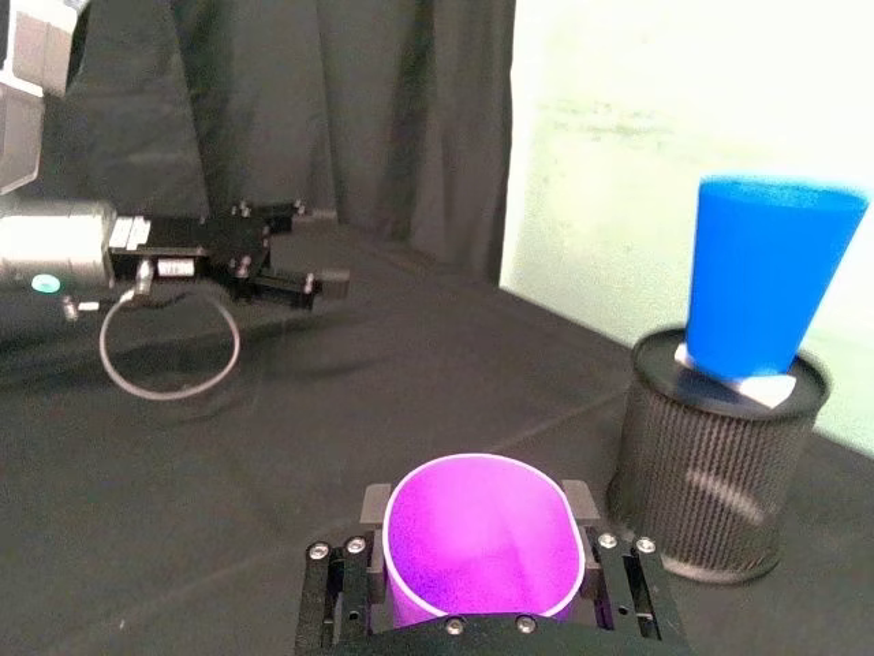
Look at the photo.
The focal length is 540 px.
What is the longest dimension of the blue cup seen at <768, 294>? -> About 9.1 cm.
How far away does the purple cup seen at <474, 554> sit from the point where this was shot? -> About 16.7 cm.
